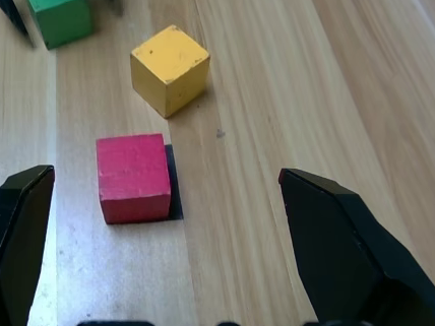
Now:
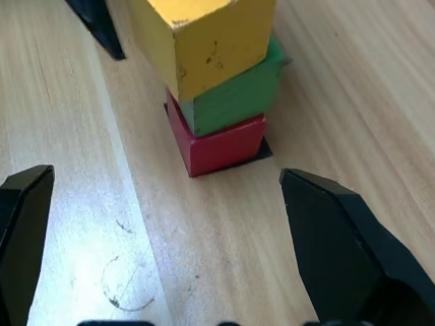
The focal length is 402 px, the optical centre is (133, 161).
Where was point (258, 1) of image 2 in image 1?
moved
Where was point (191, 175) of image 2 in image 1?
[107, 223]
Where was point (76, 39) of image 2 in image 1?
[42, 73]
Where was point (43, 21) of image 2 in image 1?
[16, 50]
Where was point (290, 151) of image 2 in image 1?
[198, 218]
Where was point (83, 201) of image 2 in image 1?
hidden
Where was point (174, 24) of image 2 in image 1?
moved
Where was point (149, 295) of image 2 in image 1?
[45, 323]
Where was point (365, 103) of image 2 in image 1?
[274, 187]
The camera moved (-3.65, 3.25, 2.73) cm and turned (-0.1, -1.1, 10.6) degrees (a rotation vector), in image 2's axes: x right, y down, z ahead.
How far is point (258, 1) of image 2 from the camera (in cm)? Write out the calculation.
Same point in image 1: it moved, so can't triangulate
Estimated depth: about 13.8 cm
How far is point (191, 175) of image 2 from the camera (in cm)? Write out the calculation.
Same point in image 1: (107, 223)
Lens distortion: small
With the camera's turn undone = (107, 223) rotated by (0.1, 1.1, -10.6) degrees = (126, 225)
Parallax in x = 126 - 191 = -65 px
Pixels from centre = 126 - 133 = -7 px
Depth = (focal length * move right - pixels from centre * move ahead) / parallax = (402 * (-3.65) - (-7) * 2.73) / (-65) = (-1467.3 - (-19.11)) / (-65) = -1448.19 / (-65) = 22.3 cm
